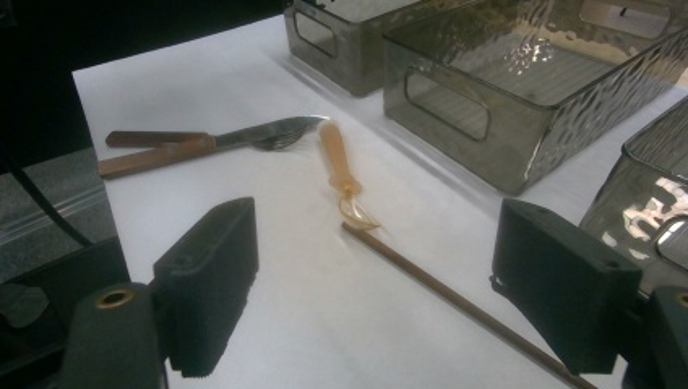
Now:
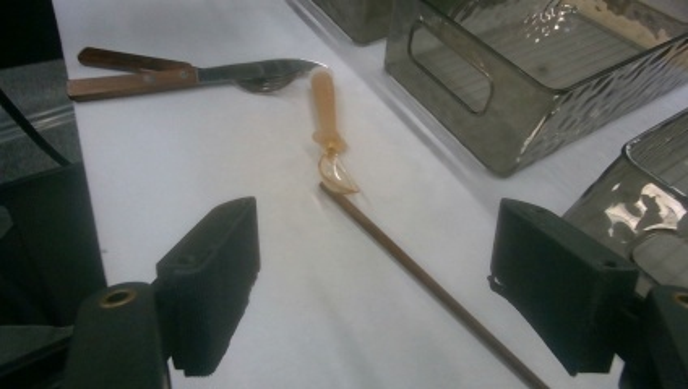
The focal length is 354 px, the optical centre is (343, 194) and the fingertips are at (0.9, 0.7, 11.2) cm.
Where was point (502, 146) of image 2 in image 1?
[508, 167]
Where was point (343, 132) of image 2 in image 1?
[356, 174]
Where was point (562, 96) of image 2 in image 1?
[555, 111]
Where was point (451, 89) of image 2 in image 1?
[452, 123]
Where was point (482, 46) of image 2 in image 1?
[474, 80]
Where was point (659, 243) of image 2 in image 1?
[685, 234]
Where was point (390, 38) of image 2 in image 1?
[386, 86]
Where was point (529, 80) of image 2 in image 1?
[523, 102]
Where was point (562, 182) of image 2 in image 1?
[572, 193]
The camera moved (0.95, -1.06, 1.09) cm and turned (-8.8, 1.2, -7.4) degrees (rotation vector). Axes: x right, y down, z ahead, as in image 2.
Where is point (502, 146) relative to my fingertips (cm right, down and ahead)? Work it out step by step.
Same point in image 1: (508, 167)
Lens distortion: small
With the camera's turn undone = (508, 167) rotated by (8.8, -1.2, 7.4) degrees = (508, 133)
Disparity in y = 133 − 146 = -13 px
Pixels from centre = 133 − 194 = -61 px
Depth = (focal length × move down − pixels from centre × move ahead) / disparity = (354 × (-1.06) − (-61) × 1.09) / (-13) = (-375.24 − (-66.49)) / (-13) = -308.75 / (-13) = 23.8 cm
Right of the camera = (x − centre x) × depth / focal length = (502 − 343) × 23.8 / 354 = 10.7 cm
Down from the camera = (y − centre y) × depth / focal length = (146 − 194) × 23.8 / 354 = -3.2 cm
Offset = (right, down, depth) − fingertips = (10.7, -3.2, 23.8) − (0.9, 0.7, 11.2) = (9.8, -3.9, 12.6) cm
Would the fingertips close on that exact spot? no
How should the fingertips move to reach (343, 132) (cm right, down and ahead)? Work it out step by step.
Same point in image 1: (356, 174)
Lens distortion: small
With the camera's turn undone = (356, 174) rotated by (8.8, -1.2, 7.4) degrees = (355, 120)
Disparity in x = 355 − 343 = 12 px
Pixels from centre = 355 − 343 = 12 px
Depth = (focal length × move right − pixels from centre × move ahead) / disparity = (354 × 0.95 − 12 × 1.09) / 12 = (336.3 − 13.08) / 12 = 323.22 / 12 = 26.9 cm
Right of the camera = (x − centre x) × depth / focal length = (343 − 343) × 26.9 / 354 = 0.0 cm
Down from the camera = (y − centre y) × depth / focal length = (132 − 194) × 26.9 / 354 = -4.7 cm
Offset = (right, down, depth) − fingertips = (0.0, -4.7, 26.9) − (0.9, 0.7, 11.2) = (-0.9, -5.4, 15.7) cm
Would the fingertips close on that exact spot? no
